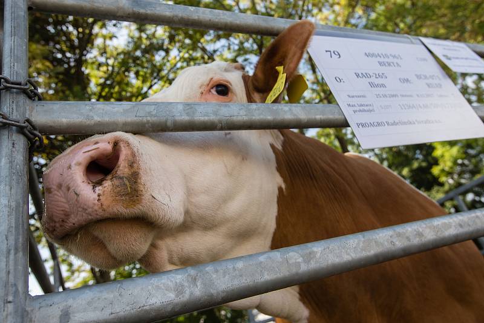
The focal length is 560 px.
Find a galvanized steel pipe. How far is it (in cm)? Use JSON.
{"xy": [179, 115], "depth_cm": 77.4}
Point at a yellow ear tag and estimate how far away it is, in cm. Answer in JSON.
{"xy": [277, 86], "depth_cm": 105.4}
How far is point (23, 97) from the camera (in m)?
0.712
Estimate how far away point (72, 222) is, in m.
0.802
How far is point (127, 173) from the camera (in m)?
0.804
